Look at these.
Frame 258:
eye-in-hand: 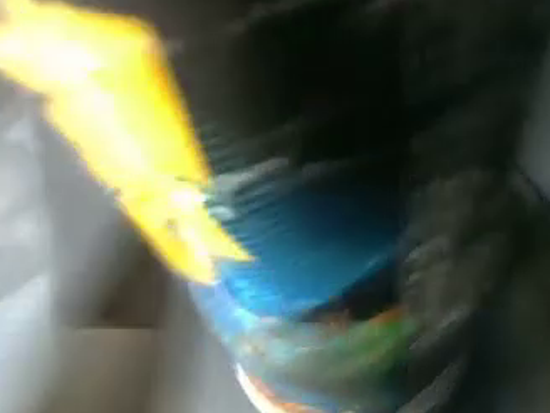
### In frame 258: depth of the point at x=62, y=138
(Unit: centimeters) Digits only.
23.3

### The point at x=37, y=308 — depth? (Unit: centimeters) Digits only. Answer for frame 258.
19.4

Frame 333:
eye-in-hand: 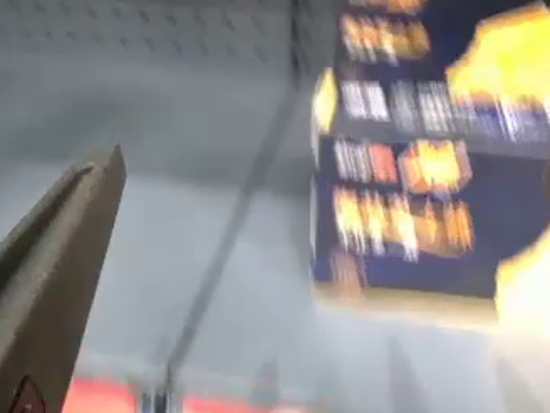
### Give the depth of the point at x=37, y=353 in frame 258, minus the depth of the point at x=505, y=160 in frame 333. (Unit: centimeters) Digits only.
-2.9

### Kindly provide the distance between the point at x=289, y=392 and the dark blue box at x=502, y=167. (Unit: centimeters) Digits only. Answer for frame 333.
13.3

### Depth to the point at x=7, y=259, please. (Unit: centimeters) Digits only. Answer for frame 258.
20.6

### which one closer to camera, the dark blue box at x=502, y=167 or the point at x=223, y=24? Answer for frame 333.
dark blue box at x=502, y=167

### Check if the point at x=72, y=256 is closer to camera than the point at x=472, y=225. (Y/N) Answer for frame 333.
Y

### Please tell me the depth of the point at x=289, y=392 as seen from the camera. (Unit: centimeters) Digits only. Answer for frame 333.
24.6

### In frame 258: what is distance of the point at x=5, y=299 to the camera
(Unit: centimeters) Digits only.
19.8

